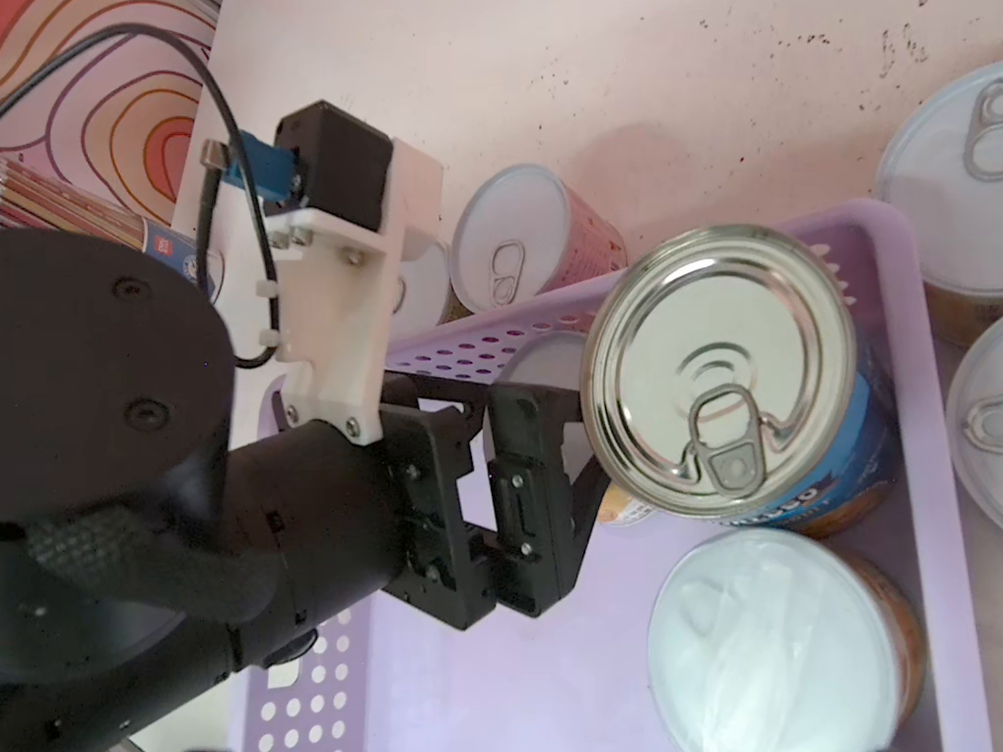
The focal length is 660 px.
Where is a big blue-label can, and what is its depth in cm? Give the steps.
Pixel: (721, 369)
Edge pixels: (726, 521), (767, 229)
Apparent size = √((767 − 726)² + (521 − 229)²) = 295 px
Real size ≈ 8.5 cm
Depth = focal length × real size / apparent size = 660 × 8.5 / 295 = 19.0 cm
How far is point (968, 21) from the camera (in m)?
0.290
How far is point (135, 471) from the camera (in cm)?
11.1
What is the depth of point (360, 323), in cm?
21.2
